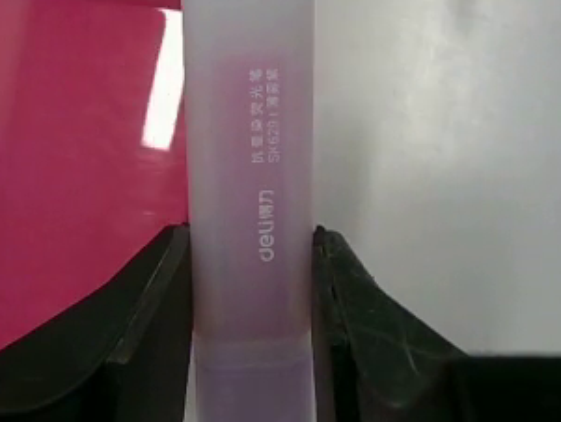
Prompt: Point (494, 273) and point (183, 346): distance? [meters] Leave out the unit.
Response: 0.202

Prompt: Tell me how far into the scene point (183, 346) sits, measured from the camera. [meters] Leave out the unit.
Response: 0.128

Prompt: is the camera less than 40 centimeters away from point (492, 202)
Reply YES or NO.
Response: YES

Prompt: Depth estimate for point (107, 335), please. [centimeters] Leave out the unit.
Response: 9.1

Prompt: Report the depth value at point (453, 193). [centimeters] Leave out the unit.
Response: 30.3

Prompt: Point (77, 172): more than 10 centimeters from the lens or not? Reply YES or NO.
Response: YES

